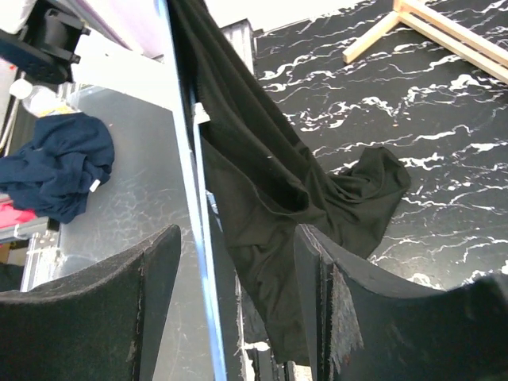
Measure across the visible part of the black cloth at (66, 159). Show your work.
Physical span ≈ 26.4 cm
Edges: (19, 209), (102, 122)
Apparent span = √((102 - 19)² + (209 - 122)²) = 120 px
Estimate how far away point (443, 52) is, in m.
0.554
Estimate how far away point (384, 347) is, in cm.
6.1
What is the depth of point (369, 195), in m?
0.470
